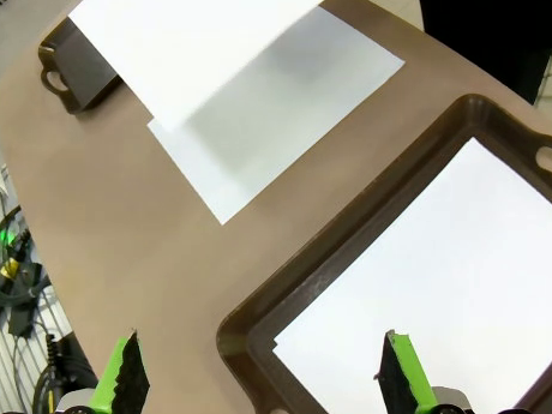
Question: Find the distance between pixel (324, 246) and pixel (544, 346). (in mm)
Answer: About 243 millimetres.

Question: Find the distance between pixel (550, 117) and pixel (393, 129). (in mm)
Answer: About 1160 millimetres.

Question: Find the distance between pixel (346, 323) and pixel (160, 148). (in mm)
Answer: About 338 millimetres.

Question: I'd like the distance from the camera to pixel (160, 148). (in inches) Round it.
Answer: Approximately 22 inches.

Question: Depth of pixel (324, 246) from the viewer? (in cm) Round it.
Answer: Close to 43 centimetres.

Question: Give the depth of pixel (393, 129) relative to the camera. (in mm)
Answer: Pixel (393, 129) sits about 472 millimetres away.

